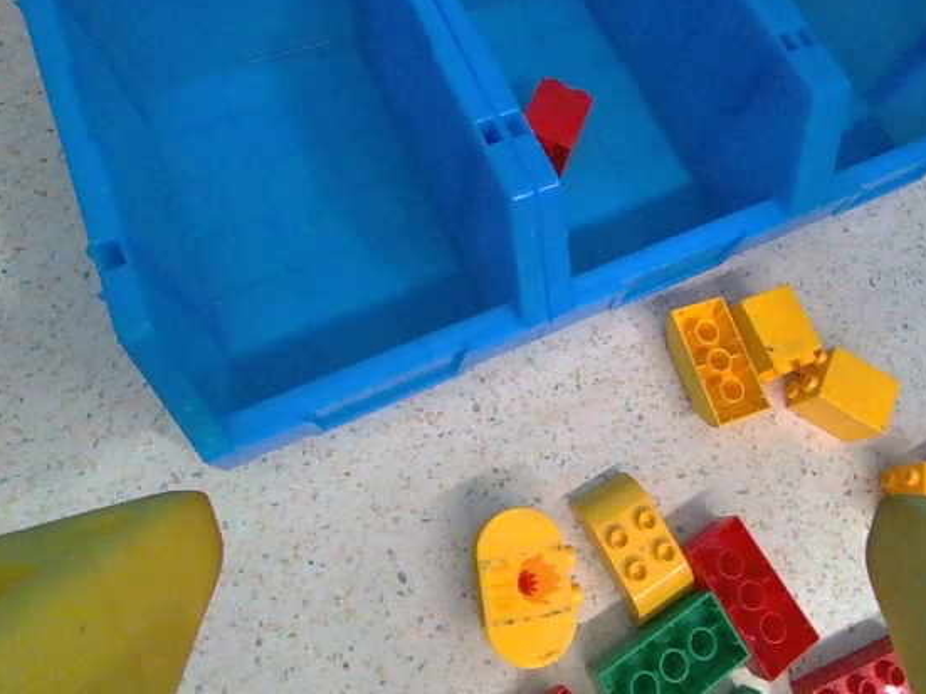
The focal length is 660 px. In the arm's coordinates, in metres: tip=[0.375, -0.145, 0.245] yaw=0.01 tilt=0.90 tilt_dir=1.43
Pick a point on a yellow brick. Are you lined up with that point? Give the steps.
Yellow brick: at (619, 516)
Where the gripper would land, going straight down: (451, 561)
Error right in the picture ≈ 0.076 m
Error up in the picture ≈ 0.020 m
Picture right, in the arm's axes = (cos(yaw), sin(yaw)) = (cos(0.01), sin(0.01)) = (1.000, 0.010)
Picture up, in the arm's axes = (-sin(yaw), cos(yaw)) = (-0.010, 1.000)
Move = error right × picture right + error up × picture up = 0.076 × (1.000, 0.010) + 0.020 × (-0.010, 1.000) = (0.076, 0.021) m
Target = tip + move = (0.375, -0.145) + (0.076, 0.021) = (0.451, -0.124) m
Length of the move = √(0.076² + 0.021²) = 0.079 m
Lined up (within 0.02 m)? 0.079 ≥ 0.02, so no
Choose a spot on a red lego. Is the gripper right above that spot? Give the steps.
Red lego: at (726, 560)
Where the gripper would land, going straight down: (451, 561)
Error right in the picture ≈ 0.128 m
Error up in the picture ≈ 0.002 m
Picture right, in the arm's axes = (cos(yaw), sin(yaw)) = (cos(0.01), sin(0.01)) = (1.000, 0.010)
Picture up, in the arm's axes = (-sin(yaw), cos(yaw)) = (-0.010, 1.000)
Move = error right × picture right + error up × picture up = 0.128 × (1.000, 0.010) + 0.002 × (-0.010, 1.000) = (0.128, 0.003) m
Target = tip + move = (0.375, -0.145) + (0.128, 0.003) = (0.503, -0.142) m
Length of the move = √(0.128² + 0.003²) = 0.128 m
Lined up (within 0.02 m)? 0.128 ≥ 0.02, so no
